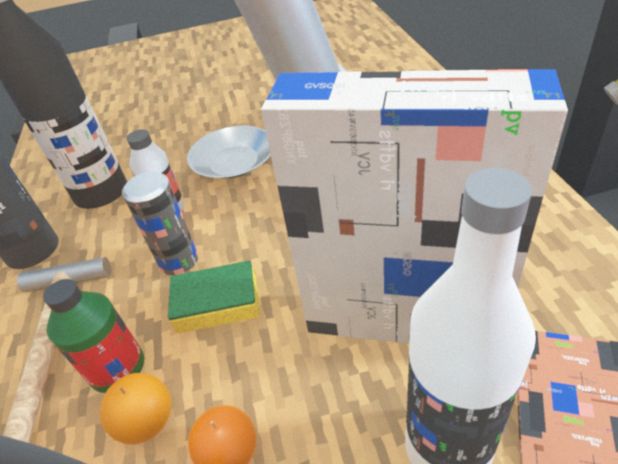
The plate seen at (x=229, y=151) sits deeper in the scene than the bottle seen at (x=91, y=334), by 35.4 centimeters.
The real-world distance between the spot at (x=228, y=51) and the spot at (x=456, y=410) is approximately 99.8 centimeters.
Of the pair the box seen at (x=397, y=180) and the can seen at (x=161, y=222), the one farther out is the can.
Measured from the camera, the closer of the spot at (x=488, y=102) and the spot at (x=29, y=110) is the spot at (x=488, y=102).
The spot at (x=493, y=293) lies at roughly 26.3 centimeters from the camera.
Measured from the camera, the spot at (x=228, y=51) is 111.4 centimeters away.
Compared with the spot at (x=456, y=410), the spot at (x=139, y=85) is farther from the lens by 72.7 centimeters.
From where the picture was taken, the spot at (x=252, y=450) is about 43.0 centimeters away.
